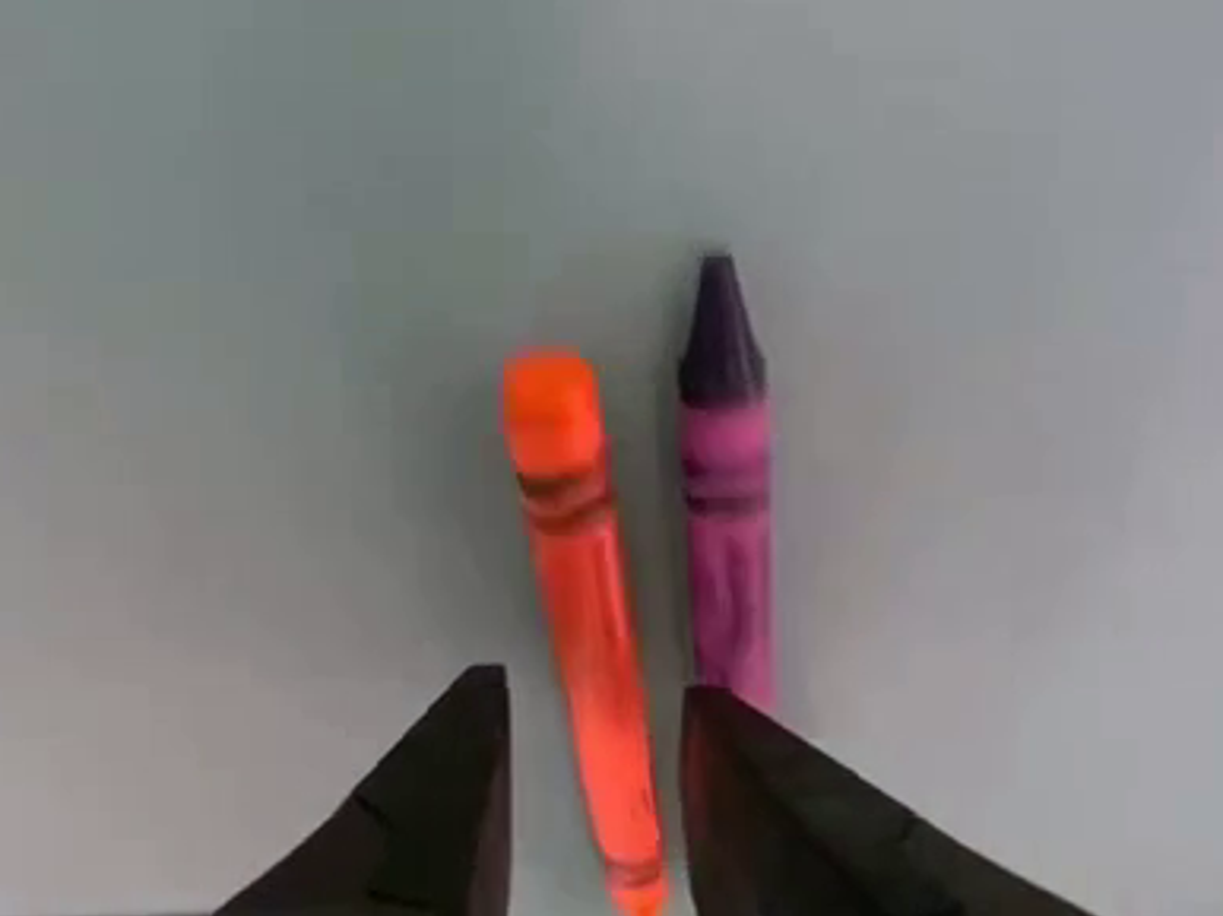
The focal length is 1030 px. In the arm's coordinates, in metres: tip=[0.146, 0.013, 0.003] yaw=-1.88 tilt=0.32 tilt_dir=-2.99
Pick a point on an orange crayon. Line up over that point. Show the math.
Orange crayon: at (578, 581)
Where the gripper would land: (605, 674)
Gap right in the image ≈ -0.003 m
Gap up in the image ≈ 0.013 m
Image right, in the arm's axes = (cos(yaw), sin(yaw)) = (cos(-1.88), sin(-1.88)) = (-0.304, -0.953)
Image up, in the arm's axes = (-sin(yaw), cos(yaw)) = (0.953, -0.304)
Move = gap right × image right + gap up × image up = -0.003 × (-0.304, -0.953) + 0.013 × (0.953, -0.304) = (0.013, -0.001) m
New position = tip + move = (0.146, 0.013) + (0.013, -0.001) = (0.159, 0.012) m
Length of the move = √(0.013² + (-0.001)²) = 0.013 m
Lined up to begin with (within 0.02 m)? 0.013 < 0.02, so yes
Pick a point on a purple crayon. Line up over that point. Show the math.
Purple crayon: at (723, 499)
Where the gripper would land: (605, 674)
Gap right in the image ≈ 0.012 m
Gap up in the image ≈ 0.021 m
Image right, in the arm's axes = (cos(yaw), sin(yaw)) = (cos(-1.88), sin(-1.88)) = (-0.304, -0.953)
Image up, in the arm's axes = (-sin(yaw), cos(yaw)) = (0.953, -0.304)
Move = gap right × image right + gap up × image up = 0.012 × (-0.304, -0.953) + 0.021 × (0.953, -0.304) = (0.016, -0.018) m
New position = tip + move = (0.146, 0.013) + (0.016, -0.018) = (0.162, -0.005) m
Length of the move = √(0.016² + (-0.018)²) = 0.024 m
Lined up to begin with (within 0.02 m)? 0.024 ≥ 0.02, so no
